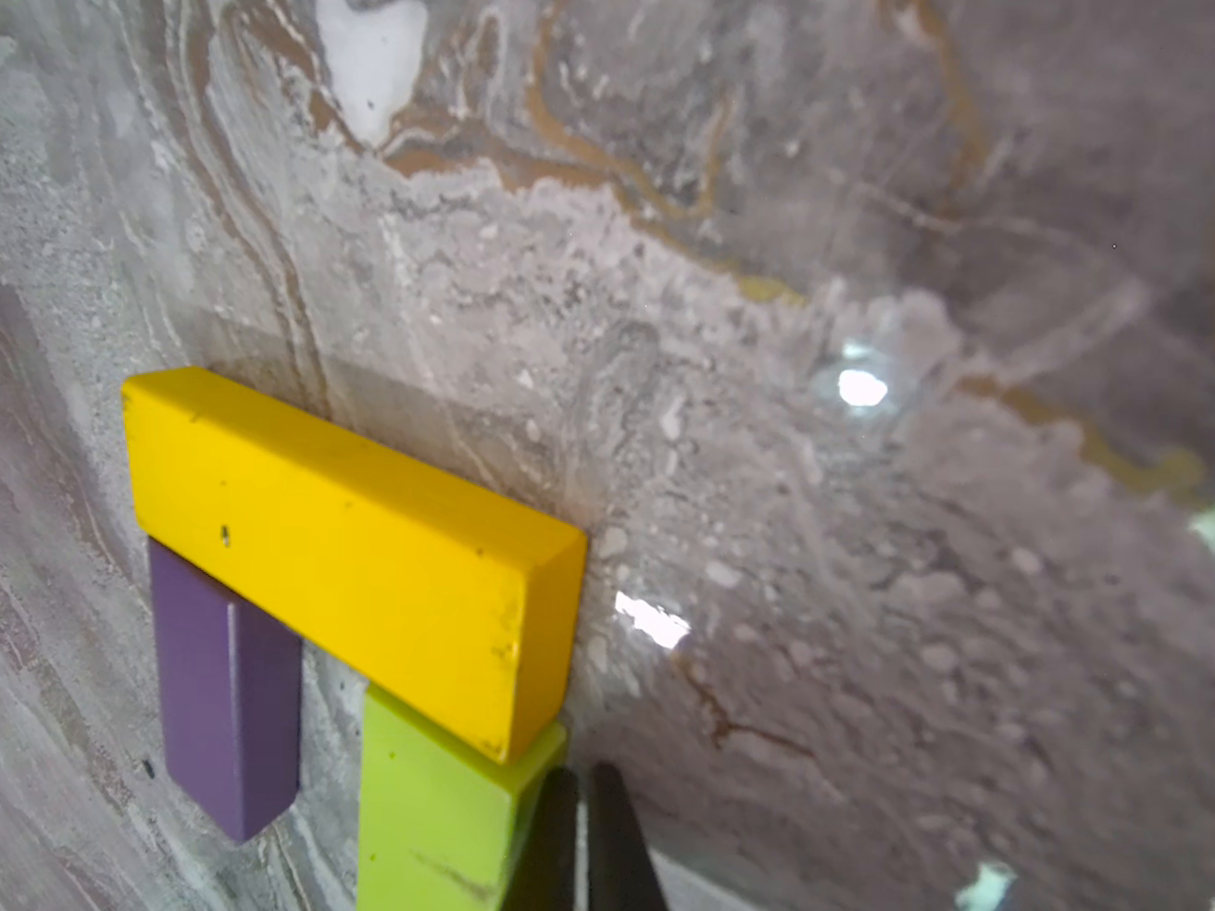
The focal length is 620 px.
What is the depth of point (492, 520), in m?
0.08
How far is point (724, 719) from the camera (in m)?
0.08
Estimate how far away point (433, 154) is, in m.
0.09
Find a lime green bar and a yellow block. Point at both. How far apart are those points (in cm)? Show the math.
Lime green bar: at (442, 804), depth ≈ 9.3 cm
Yellow block: at (411, 569), depth ≈ 8.4 cm
Difference across the image ≈ 3.5 cm
Depth difference = 9.3 − 8.4 = 0.9 cm
Straight-line distance = √(difference across the image² + depth difference²) = √(3.5² + 0.9²) = 3.6 cm
